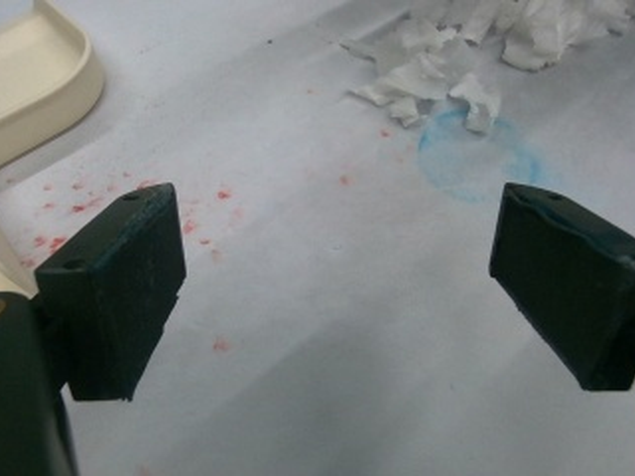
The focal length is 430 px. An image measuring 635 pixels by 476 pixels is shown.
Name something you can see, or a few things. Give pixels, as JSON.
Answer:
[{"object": "faint blue ring", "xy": [471, 159]}]

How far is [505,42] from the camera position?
0.198 metres

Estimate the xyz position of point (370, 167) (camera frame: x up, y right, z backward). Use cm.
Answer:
(2.7, 2.0, -16.6)

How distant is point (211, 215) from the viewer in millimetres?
157

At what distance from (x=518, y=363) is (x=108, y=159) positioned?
6.56 inches

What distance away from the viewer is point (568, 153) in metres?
0.165

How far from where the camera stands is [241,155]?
6.78 inches

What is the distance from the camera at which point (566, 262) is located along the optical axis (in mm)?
82

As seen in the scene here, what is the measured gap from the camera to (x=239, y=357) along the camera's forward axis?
128 millimetres

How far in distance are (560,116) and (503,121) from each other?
2.4 cm

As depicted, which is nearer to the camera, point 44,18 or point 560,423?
point 560,423

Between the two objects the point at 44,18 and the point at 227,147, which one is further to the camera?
the point at 44,18

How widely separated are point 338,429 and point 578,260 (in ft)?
0.243

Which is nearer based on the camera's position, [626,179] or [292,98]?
[626,179]

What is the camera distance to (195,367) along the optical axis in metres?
0.127

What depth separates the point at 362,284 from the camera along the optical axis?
0.139m

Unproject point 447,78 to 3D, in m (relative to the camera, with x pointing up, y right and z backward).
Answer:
(0.071, 0.058, -0.191)

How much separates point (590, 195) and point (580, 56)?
0.270 ft
